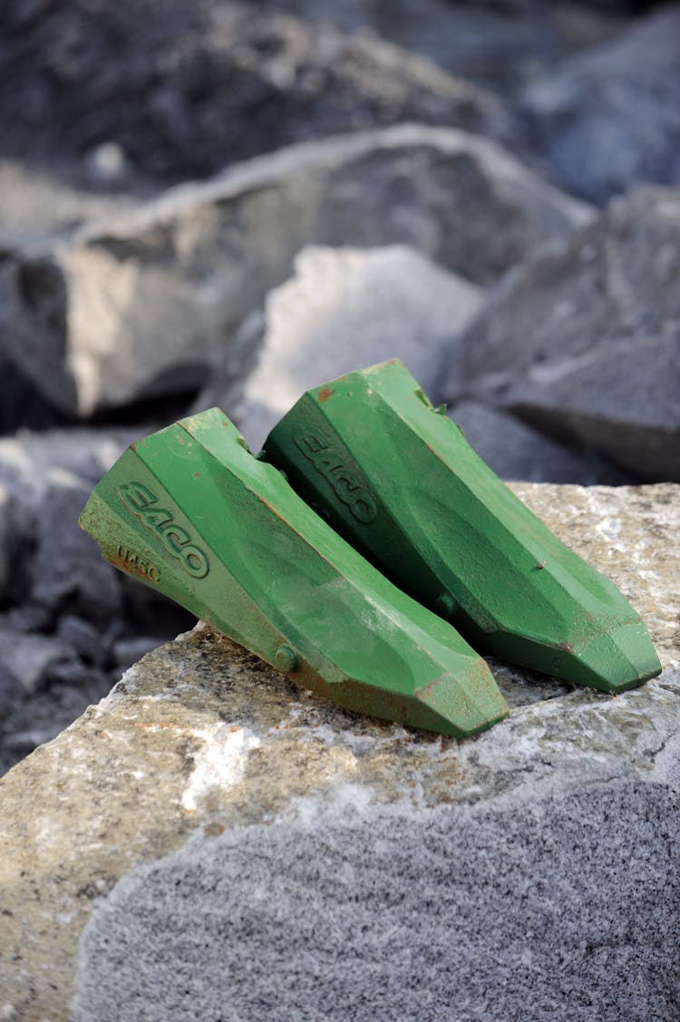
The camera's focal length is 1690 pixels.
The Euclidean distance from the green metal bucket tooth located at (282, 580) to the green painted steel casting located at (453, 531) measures 105 mm.
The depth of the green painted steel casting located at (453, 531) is 924 mm.
